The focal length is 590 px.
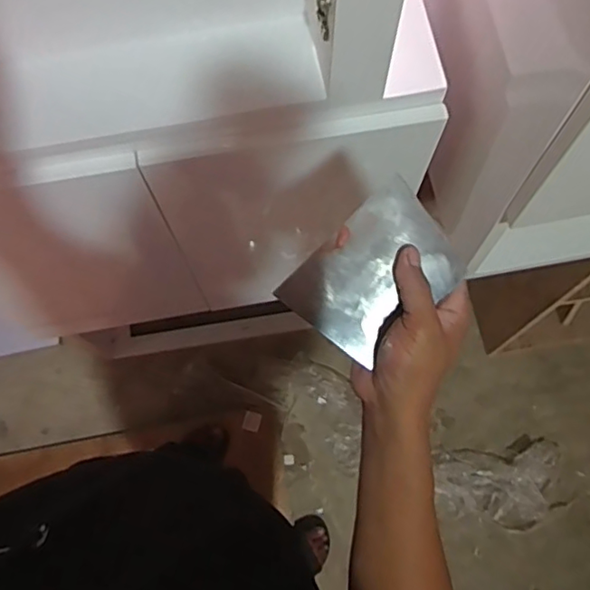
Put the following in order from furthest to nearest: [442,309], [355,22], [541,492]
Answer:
[541,492] → [355,22] → [442,309]

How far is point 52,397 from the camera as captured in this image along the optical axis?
59.56 inches

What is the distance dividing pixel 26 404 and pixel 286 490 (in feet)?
2.286

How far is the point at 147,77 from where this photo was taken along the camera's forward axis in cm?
68.0

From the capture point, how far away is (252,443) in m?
1.468

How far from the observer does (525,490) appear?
1388mm

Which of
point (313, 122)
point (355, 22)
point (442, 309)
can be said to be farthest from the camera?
point (313, 122)

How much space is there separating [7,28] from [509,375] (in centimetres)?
134.4

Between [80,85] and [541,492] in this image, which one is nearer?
[80,85]

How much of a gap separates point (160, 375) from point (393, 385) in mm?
1230

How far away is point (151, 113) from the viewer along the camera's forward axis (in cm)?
70.2

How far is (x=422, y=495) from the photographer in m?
0.420

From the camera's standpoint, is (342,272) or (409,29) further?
(409,29)

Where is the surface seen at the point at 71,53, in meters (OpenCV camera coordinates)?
(-0.245, -0.264, 0.645)

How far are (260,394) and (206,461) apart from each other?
21.3cm

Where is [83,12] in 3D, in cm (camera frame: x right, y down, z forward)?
(-22.2, -29.8, 62.1)

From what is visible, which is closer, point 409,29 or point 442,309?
point 442,309

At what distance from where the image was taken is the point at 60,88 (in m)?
0.665

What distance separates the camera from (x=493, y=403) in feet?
4.928

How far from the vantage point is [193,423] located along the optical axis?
1507mm

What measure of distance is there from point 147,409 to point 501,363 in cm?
92.2

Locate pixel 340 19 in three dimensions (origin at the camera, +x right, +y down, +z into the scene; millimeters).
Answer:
(40, -239, 513)

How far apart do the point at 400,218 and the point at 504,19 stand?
39.6 centimetres
